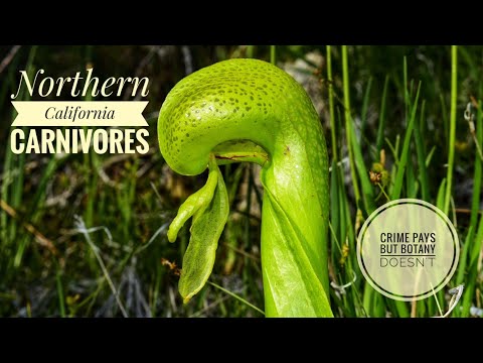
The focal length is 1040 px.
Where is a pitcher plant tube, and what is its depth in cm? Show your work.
Location: (287, 175)
Edge pixels: (216, 65), (297, 315)
Size in pixels = √((297 - 216)² + (315 - 65)²) = 263 px
Actual size ≈ 10.0 cm
Depth = focal length × actual size / size in pixels = 1040 × 10.0 / 263 = 39.5 cm
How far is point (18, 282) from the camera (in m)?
0.584
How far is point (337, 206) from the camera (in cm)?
46.9
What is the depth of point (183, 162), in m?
0.392
